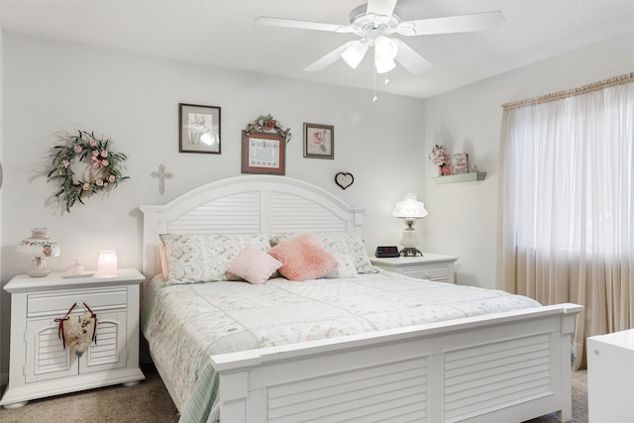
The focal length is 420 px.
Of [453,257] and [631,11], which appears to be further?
[453,257]

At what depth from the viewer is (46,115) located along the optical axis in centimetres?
309

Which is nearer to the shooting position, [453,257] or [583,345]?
[583,345]

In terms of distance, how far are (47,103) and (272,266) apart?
6.68 feet

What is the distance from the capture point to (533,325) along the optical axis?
222cm

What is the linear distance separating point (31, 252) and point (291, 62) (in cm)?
238

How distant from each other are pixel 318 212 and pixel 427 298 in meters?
1.76

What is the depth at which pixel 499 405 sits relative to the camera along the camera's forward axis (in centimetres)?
208

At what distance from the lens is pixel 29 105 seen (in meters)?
3.04

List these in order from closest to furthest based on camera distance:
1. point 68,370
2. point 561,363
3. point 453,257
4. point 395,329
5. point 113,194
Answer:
1. point 395,329
2. point 561,363
3. point 68,370
4. point 113,194
5. point 453,257

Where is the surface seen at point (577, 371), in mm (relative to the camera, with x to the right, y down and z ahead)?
(1889, 1165, 3074)

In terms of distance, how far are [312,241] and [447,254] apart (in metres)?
1.81

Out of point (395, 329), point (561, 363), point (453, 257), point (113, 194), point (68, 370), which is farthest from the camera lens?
point (453, 257)

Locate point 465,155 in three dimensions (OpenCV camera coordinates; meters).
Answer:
(1.44, -0.55, 4.12)

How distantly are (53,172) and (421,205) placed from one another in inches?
126

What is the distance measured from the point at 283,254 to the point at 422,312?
4.43 feet

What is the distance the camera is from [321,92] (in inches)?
162

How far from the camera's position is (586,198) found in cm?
310

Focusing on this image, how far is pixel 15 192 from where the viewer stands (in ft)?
9.82

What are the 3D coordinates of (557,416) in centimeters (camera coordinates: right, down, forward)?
(132, 113, 233)

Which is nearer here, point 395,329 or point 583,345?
point 395,329

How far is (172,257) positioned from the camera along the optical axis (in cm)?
302

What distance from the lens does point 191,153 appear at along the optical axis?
140 inches
